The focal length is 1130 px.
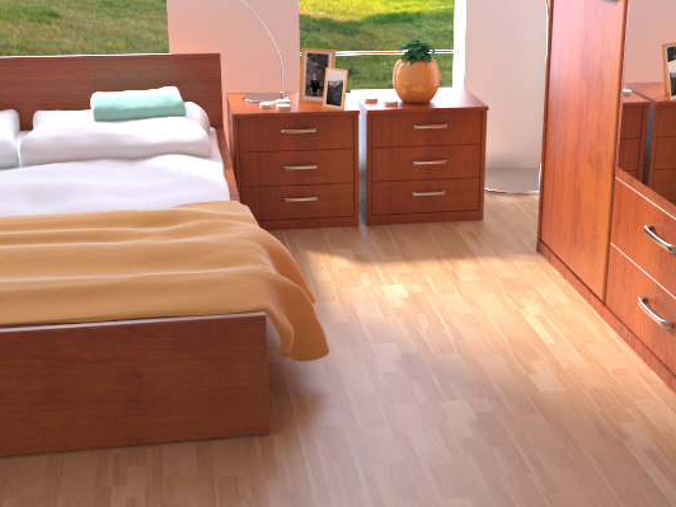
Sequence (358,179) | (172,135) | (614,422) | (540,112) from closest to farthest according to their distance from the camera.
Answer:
(614,422)
(172,135)
(358,179)
(540,112)

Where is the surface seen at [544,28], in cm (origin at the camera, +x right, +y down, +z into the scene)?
(86, -94, 466)

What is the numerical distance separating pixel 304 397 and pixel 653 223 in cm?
99

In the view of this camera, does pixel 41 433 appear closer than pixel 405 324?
Yes

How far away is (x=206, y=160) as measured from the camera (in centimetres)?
374

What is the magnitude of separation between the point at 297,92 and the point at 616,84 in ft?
4.98

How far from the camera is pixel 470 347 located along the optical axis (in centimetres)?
305

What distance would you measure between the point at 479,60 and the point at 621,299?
6.01ft

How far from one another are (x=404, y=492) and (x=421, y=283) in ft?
4.07

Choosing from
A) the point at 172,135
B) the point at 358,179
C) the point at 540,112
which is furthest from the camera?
the point at 540,112

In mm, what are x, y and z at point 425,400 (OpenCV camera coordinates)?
(214, 361, 2747)

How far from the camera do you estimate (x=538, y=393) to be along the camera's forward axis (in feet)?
9.11

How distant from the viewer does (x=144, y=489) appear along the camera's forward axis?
2.38m

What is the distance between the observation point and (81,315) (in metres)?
2.48

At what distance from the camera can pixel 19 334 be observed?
95.8 inches

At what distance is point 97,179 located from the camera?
3.57m

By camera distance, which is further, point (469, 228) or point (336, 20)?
point (336, 20)

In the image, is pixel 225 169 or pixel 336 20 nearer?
pixel 225 169

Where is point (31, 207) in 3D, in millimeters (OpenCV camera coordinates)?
(-873, -130, 3283)

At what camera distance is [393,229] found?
13.3 feet

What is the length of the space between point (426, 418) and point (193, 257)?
0.68 metres

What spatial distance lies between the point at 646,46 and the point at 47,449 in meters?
1.73

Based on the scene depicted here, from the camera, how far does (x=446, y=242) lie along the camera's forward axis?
12.8 ft
